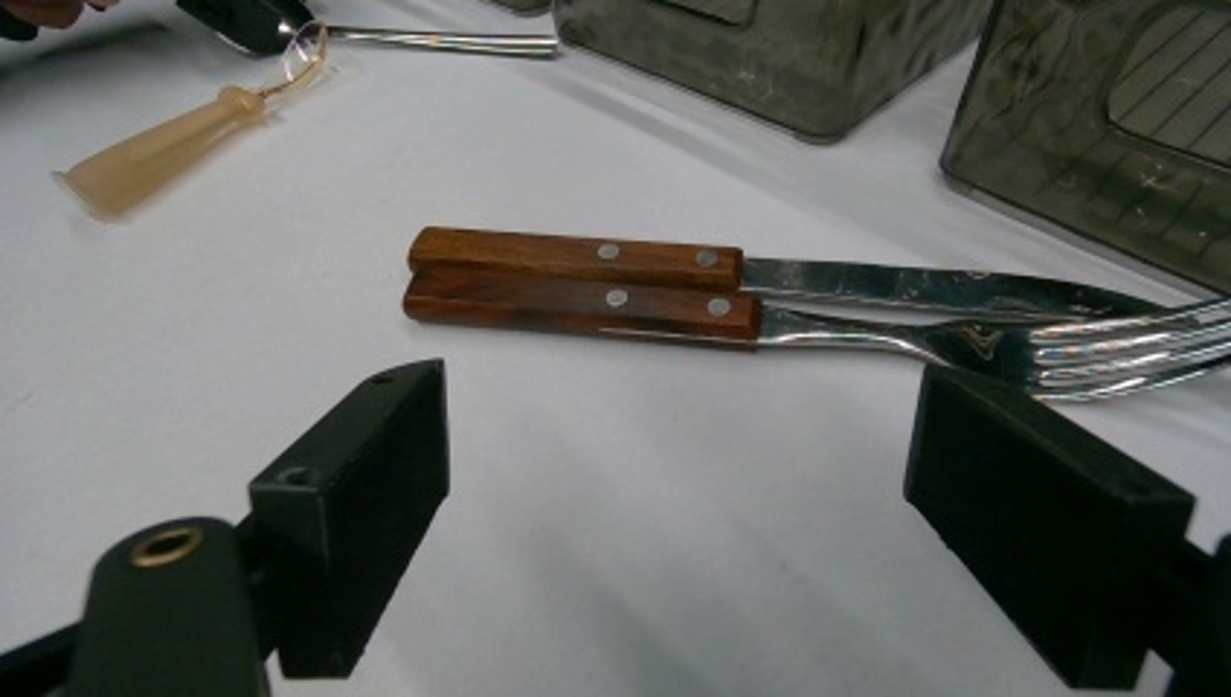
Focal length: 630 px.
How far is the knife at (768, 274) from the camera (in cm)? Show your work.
Actual size ≈ 19.4 cm
Endpoints: (413, 246), (1157, 306)
Size in pixels = √((1157 - 413)² + (306 - 246)²) = 746 px
Distance = focal length × actual size / size in pixels = 630 × 19.4 / 746 = 16.4 cm
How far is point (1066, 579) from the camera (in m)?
0.066
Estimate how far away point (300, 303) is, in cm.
19.3
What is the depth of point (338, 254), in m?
0.206
